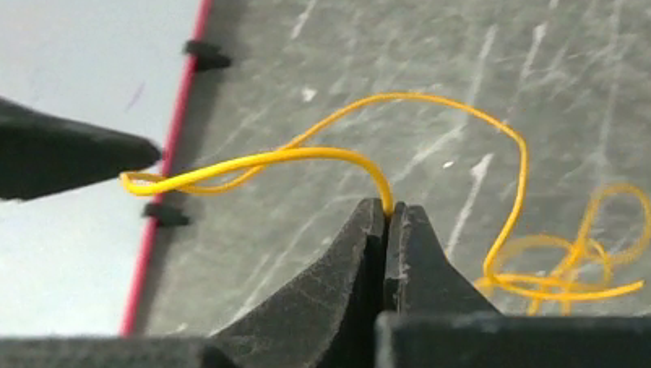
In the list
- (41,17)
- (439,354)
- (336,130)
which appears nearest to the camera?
(439,354)

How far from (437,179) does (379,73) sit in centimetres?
11.4

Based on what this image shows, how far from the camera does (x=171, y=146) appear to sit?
0.64m

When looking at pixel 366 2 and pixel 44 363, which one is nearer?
pixel 44 363

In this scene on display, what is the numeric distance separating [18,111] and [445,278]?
0.21 metres

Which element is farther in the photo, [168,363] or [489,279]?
[489,279]

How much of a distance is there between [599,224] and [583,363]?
1.548 feet

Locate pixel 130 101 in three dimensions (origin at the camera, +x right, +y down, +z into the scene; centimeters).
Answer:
(-16.8, -7.4, 64.2)

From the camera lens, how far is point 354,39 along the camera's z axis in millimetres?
621

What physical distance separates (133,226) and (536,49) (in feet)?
1.20

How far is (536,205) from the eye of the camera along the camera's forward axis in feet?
1.62

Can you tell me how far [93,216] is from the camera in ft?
2.05

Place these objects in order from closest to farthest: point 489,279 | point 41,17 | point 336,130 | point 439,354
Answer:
1. point 439,354
2. point 489,279
3. point 336,130
4. point 41,17

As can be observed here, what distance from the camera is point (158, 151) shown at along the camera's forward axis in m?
0.28

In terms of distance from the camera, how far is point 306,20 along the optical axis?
25.75 inches

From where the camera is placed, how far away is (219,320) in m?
0.60

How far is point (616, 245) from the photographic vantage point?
0.46 m

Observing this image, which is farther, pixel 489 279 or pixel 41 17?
pixel 41 17

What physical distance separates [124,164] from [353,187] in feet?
1.02

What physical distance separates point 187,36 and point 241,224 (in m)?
0.18

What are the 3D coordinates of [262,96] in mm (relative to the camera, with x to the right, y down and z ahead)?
(-56, -80, 650)

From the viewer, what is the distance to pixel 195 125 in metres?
0.68

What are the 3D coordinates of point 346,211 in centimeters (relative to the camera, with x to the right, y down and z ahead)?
(1.9, 2.2, 57.0)
